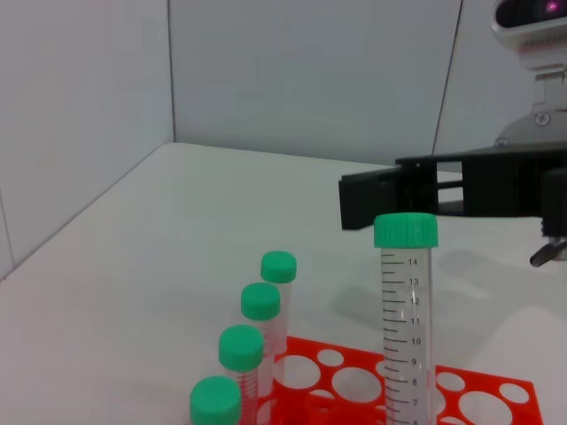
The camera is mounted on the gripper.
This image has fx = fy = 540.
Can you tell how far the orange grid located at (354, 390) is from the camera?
31.7 cm.

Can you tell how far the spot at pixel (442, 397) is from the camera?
31.4 cm.

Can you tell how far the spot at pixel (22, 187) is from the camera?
46.8 cm.

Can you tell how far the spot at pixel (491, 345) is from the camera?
43.5 cm.

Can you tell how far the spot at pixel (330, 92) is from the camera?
73.8 cm.

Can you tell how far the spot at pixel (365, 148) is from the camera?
76.8 cm.

